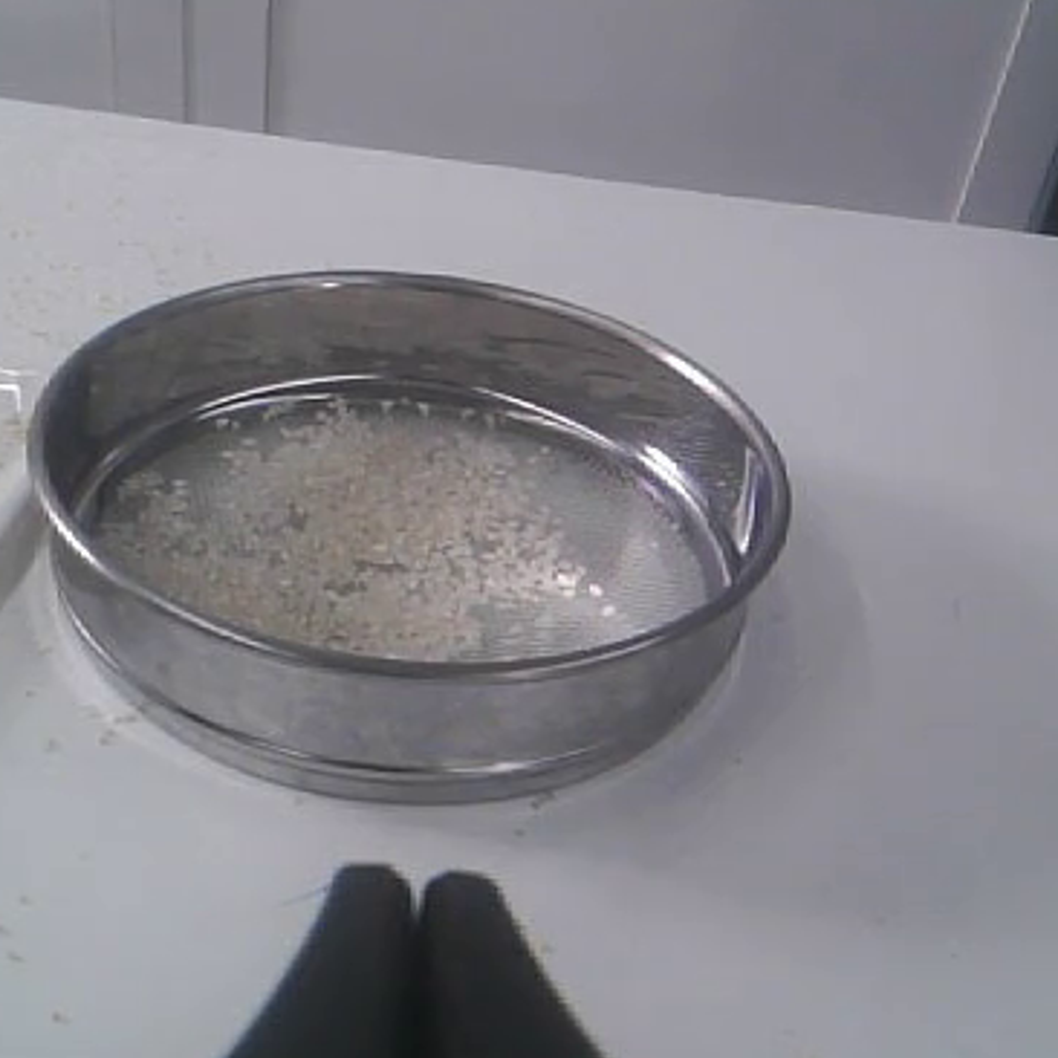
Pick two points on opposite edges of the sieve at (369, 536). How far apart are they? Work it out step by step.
Actual size ≈ 18.1 cm
Opposite edges: (53, 536), (781, 536)
Size in the image = 781 - 53 = 728 px
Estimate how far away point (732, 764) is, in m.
0.360
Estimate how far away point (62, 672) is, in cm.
37.1
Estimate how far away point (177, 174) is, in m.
0.665
